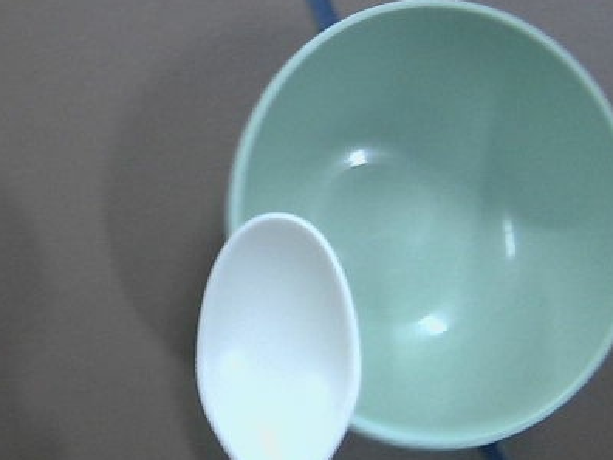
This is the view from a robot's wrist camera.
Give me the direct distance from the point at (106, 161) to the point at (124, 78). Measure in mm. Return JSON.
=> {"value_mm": 32}
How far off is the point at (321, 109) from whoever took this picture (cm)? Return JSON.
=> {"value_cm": 25.5}
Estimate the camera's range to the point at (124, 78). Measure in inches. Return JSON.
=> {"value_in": 10.3}
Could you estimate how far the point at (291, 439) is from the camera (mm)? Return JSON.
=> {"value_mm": 155}
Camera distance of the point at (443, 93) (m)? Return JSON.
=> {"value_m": 0.270}
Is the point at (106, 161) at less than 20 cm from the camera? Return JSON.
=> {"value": false}
